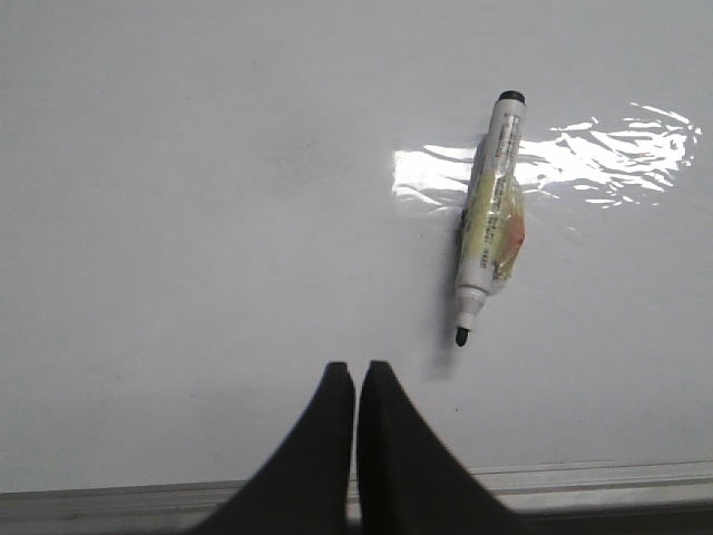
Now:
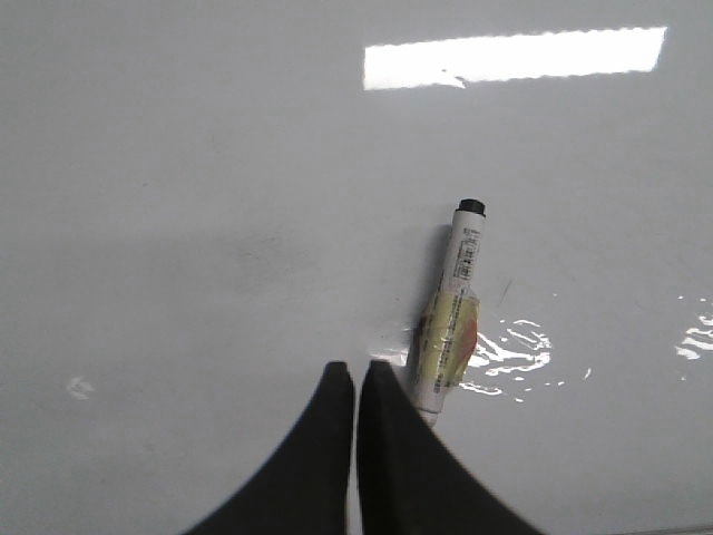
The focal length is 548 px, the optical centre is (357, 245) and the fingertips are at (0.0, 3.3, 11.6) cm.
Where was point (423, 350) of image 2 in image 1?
[467, 231]
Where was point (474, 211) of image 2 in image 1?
[513, 98]
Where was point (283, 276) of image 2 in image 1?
[319, 178]
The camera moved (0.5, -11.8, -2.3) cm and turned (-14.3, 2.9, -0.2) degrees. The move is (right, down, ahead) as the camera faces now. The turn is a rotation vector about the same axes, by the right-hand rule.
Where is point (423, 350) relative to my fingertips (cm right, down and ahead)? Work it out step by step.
Same point in image 1: (467, 231)
Lens distortion: small
Corrected for the turn = (467, 231) rotated by (14.3, -2.9, 0.2) degrees = (442, 91)
Parallax in y = 91 - 350 = -259 px
Pixels from centre = 91 - 245 = -154 px
Depth = (focal length * move down - pixels from centre * move ahead) / parallax = (548 * (-11.8) - (-154) * (-2.3)) / (-259) = (-6466.4 - 354.2) / (-259) = -6820.6 / (-259) = 26.3 cm
Right of the camera = (x - centre x) * depth / focal length = (423 - 357) * 26.3 / 548 = 3.2 cm
Down from the camera = (y - centre y) * depth / focal length = (350 - 245) * 26.3 / 548 = 5.0 cm
Offset = (right, down, depth) - fingertips = (3.2, 5.0, 26.3) - (0.0, 3.3, 11.6) = (3.2, 1.7, 14.7) cm
Between the fingers? no
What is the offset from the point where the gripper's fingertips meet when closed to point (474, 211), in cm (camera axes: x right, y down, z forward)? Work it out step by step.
Same point in image 1: (513, 98)
Lens distortion: small
Corrected for the turn = (513, 98) rotated by (14.3, -2.9, 0.2) degrees = (499, -59)
Parallax in y = -59 - 211 = -270 px
Pixels from centre = -59 - 245 = -304 px
Depth = (focal length * move down - pixels from centre * move ahead) / parallax = (548 * (-11.8) - (-304) * (-2.3)) / (-270) = (-6466.4 - 699.2) / (-270) = -7165.6 / (-270) = 26.5 cm
Right of the camera = (x - centre x) * depth / focal length = (474 - 357) * 26.5 / 548 = 5.7 cm
Down from the camera = (y - centre y) * depth / focal length = (211 - 245) * 26.5 / 548 = -1.6 cm
Offset = (right, down, depth) - fingertips = (5.7, -1.6, 26.5) - (0.0, 3.3, 11.6) = (5.7, -4.9, 14.9) cm
Between the fingers? no
